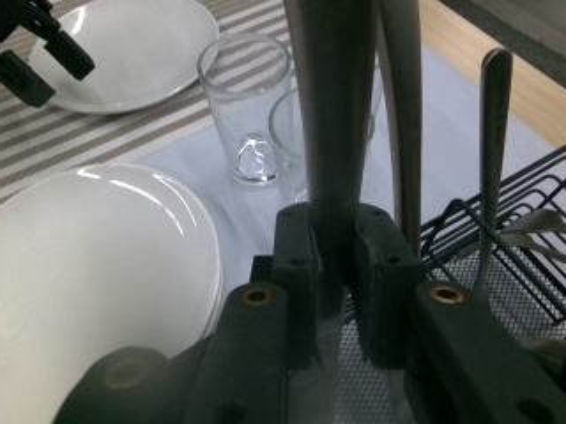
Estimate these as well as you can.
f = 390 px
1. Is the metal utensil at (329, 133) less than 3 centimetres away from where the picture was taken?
no
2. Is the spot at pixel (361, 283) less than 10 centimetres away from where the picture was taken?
yes
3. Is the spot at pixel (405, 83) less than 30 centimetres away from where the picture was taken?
yes
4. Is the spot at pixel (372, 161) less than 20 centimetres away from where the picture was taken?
no
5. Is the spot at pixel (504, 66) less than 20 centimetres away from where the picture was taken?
yes
